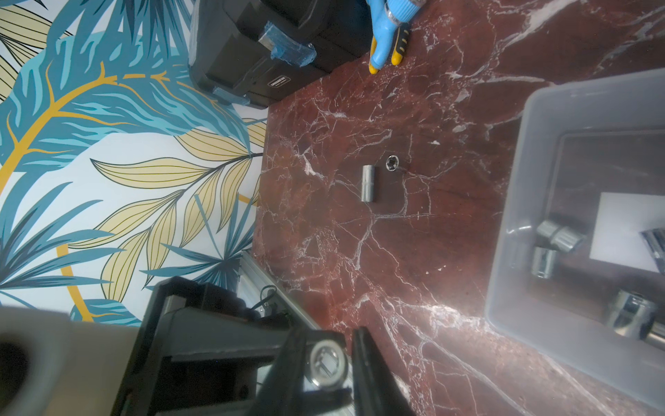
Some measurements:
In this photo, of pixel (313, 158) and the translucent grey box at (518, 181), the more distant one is pixel (313, 158).
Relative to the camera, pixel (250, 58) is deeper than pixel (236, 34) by 5.5 centimeters.
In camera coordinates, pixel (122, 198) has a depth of 51.5 centimeters.
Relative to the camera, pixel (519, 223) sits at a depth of 16.4 centimeters.
